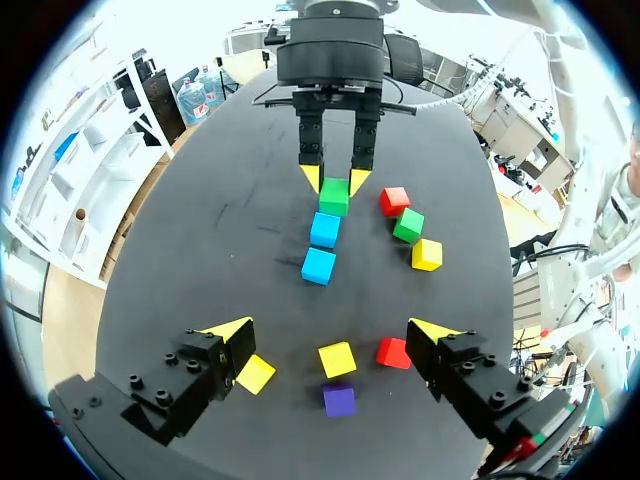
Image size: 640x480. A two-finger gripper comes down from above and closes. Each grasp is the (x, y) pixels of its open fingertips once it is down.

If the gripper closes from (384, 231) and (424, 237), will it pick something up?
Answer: Yes

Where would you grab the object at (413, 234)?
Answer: [[381, 224], [427, 231]]

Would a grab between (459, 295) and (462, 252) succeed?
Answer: No

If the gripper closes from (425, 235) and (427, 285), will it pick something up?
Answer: Yes

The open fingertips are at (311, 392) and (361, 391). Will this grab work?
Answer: Yes

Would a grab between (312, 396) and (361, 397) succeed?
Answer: Yes

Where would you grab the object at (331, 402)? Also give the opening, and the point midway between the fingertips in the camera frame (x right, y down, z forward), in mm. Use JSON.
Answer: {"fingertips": [[313, 398], [360, 394]], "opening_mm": 52, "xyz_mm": [8, 166, 186]}

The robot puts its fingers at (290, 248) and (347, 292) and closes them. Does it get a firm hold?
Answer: Yes

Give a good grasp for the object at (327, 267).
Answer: [[296, 264], [339, 277]]

